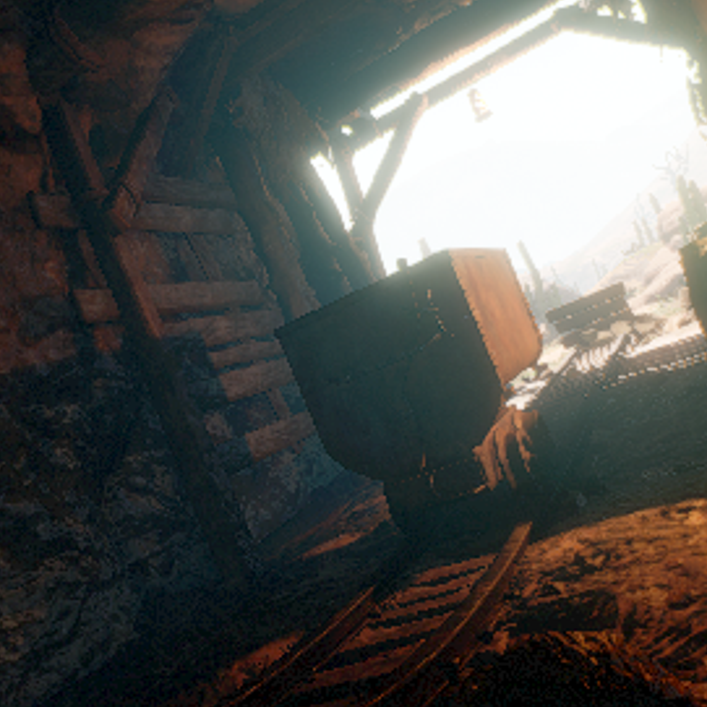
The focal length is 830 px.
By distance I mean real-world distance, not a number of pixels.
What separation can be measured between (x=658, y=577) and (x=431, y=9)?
761 centimetres

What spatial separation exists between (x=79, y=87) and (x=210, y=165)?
3.02m

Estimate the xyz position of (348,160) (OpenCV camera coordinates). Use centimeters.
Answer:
(-13, -282, 1266)

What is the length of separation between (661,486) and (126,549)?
396cm

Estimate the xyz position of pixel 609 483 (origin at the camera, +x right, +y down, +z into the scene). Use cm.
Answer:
(147, 78, 501)

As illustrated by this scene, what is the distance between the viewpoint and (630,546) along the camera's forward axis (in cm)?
312

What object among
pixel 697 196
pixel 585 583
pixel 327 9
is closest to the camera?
pixel 585 583

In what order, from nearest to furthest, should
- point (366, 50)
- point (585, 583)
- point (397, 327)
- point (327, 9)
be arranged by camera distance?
point (585, 583)
point (397, 327)
point (327, 9)
point (366, 50)

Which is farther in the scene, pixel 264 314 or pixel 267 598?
pixel 264 314

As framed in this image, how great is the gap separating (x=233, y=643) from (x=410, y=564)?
41.6 inches

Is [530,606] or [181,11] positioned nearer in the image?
[530,606]

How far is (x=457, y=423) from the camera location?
4.18 metres

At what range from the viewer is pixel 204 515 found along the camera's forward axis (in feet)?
18.7

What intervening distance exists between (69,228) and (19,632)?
2737mm

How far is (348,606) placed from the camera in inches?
145

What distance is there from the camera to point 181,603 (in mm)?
5874

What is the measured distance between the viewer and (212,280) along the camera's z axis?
739cm

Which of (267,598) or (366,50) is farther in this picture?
(366,50)

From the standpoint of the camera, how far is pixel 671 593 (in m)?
2.63

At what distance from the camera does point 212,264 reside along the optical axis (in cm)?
748

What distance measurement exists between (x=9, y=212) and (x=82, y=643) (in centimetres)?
295

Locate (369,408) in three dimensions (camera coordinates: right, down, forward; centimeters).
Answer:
(6, 29, 432)

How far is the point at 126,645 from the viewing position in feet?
18.0
